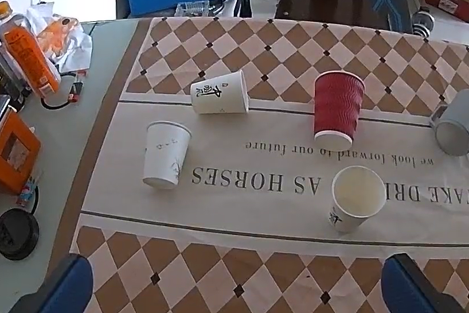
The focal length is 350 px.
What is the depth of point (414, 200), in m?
0.514
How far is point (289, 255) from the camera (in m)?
0.486
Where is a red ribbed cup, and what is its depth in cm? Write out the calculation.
Location: (339, 91)
Edge pixels: (339, 70), (339, 150)
Apparent size = 150 − 70 = 80 px
Actual size ≈ 12.9 cm
Depth = focal length × actual size / apparent size = 350 × 12.9 / 80 = 56.4 cm
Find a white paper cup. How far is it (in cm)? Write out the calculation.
Location: (167, 138)
Edge pixels: (145, 151), (184, 159)
Apparent size = √((184 − 145)² + (159 − 151)²) = 40 px
Actual size ≈ 6.1 cm
Depth = focal length × actual size / apparent size = 350 × 6.1 / 40 = 53.4 cm
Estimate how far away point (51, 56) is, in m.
0.699
